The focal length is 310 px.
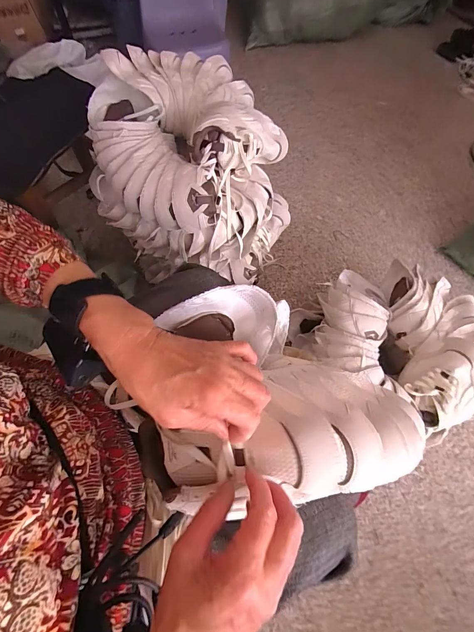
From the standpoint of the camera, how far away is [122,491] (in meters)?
0.34

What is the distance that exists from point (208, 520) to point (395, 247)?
111.6cm

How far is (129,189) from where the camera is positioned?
56.8cm

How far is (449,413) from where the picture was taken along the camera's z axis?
2.204ft

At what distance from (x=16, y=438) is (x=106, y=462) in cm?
12.8

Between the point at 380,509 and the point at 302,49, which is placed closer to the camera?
the point at 380,509

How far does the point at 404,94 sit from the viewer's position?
1.56 metres

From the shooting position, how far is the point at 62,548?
250 millimetres

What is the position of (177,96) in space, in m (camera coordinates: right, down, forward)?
(-0.130, -0.466, 0.614)

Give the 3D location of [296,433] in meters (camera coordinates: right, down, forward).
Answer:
(0.049, 0.098, 0.278)

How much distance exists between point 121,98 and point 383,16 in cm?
185.2

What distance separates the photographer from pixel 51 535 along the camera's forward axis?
0.796ft

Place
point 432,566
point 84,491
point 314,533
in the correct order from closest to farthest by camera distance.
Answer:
point 84,491 < point 314,533 < point 432,566

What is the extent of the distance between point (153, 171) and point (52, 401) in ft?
1.43

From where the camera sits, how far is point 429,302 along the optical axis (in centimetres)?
75.2

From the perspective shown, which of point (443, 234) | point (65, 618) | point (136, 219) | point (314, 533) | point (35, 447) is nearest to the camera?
point (65, 618)

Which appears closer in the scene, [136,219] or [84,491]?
[84,491]

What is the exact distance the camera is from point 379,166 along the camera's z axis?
51.82 inches

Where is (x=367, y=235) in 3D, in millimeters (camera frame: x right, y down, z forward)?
(464, -301, 1142)

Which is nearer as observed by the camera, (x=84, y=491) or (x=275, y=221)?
(x=84, y=491)

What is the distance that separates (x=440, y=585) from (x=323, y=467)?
76.3cm

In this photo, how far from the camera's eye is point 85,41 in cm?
144.0

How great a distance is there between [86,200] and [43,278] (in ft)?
3.45
